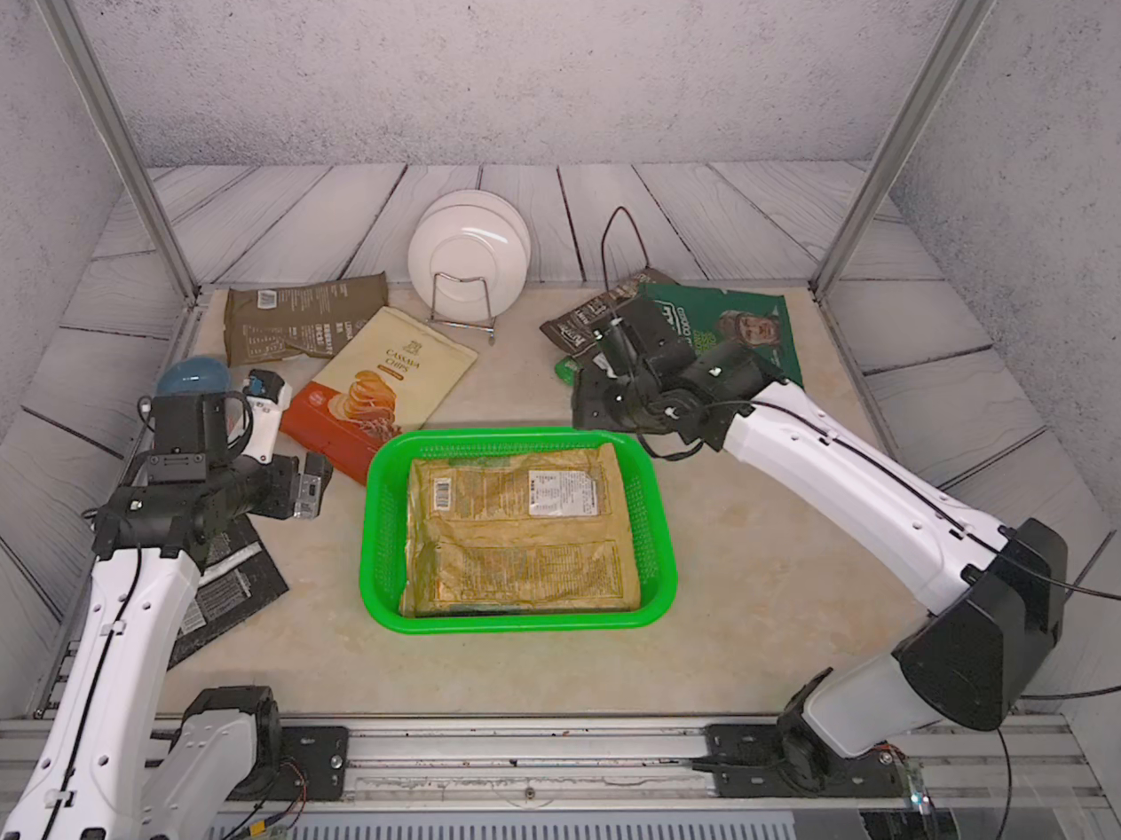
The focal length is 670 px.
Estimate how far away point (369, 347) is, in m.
1.126
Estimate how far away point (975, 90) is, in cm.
89.7
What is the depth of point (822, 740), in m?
0.630
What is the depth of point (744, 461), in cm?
54.0
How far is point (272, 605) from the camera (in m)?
0.862
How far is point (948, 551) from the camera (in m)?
0.436
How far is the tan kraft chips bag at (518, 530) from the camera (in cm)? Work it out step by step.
Edges: (404, 533), (631, 526)
True span ≈ 29.8 cm
Span in pixels = √((631 − 404)² + (533 − 526)²) = 227 px
Depth = focal length × true span / span in pixels = 670 × 29.8 / 227 = 88.0 cm
